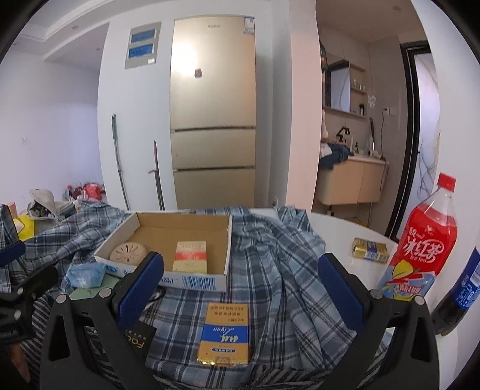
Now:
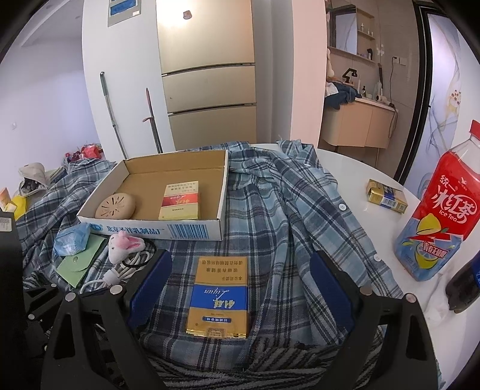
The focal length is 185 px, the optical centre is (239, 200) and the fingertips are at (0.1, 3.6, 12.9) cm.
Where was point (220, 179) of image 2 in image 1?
[224, 241]
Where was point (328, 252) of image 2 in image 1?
[314, 300]
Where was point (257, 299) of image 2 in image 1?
[256, 337]
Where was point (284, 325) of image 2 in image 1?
[278, 356]
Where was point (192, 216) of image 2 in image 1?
[201, 270]
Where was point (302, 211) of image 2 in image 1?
[293, 269]
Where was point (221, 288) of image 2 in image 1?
[227, 326]
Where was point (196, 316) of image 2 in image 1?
[206, 347]
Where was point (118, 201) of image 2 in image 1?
[132, 249]
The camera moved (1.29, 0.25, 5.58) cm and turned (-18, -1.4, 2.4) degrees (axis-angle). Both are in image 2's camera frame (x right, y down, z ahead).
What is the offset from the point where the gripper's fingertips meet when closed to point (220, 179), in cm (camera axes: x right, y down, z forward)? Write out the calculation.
In image 1: (224, 241)
Lens distortion: small
Without the rotation = (224, 241) rotated by (18, 1.4, -2.4) degrees = (229, 183)
Parallax in x = 229 - 220 = 9 px, too small to triangulate
Estimated depth ~ 33.7 cm
Right of the camera = (x - centre x) * depth / focal length = (220 - 239) * 33.7 / 185 = -3.5 cm
Down from the camera = (y - centre y) * depth / focal length = (179 - 200) * 33.7 / 185 = -3.8 cm
From the fingertips = (right, down, depth) - fingertips = (-3.5, -3.8, 33.7) - (0.1, 3.6, 12.9) = (-3.6, -7.4, 20.8) cm
Between the fingers? no
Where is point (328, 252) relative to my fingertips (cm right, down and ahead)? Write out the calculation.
In image 1: (314, 300)
Lens distortion: too large to triangulate
Estimated depth ~ 18.4 cm
Right of the camera ~ 10.1 cm
Down from the camera ~ 5.8 cm
From the fingertips = (right, down, depth) - fingertips = (10.1, 5.8, 18.4) - (0.1, 3.6, 12.9) = (10.0, 2.2, 5.5) cm
Between the fingers? no
